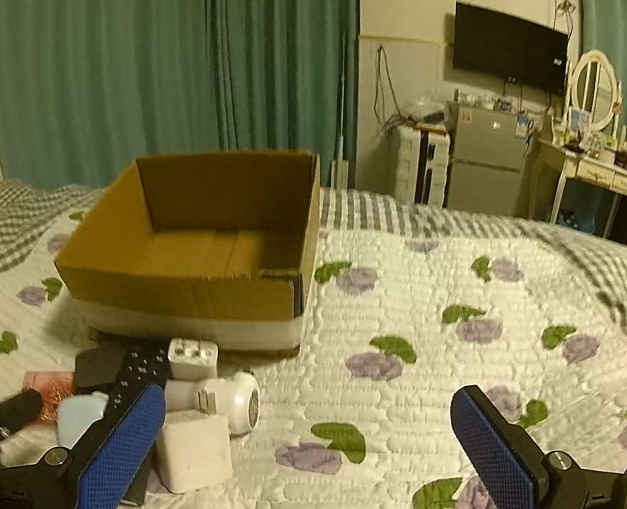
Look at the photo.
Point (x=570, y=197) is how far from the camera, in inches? Close to 65.0 inches.
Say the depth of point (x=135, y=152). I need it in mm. Its depth is about 1357 millimeters.
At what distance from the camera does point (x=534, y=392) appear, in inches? 9.2 inches.
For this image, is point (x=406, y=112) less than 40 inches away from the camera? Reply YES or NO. NO
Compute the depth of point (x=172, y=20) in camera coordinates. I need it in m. The depth is 1.401 meters.
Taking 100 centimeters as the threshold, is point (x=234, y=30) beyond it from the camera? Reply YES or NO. YES
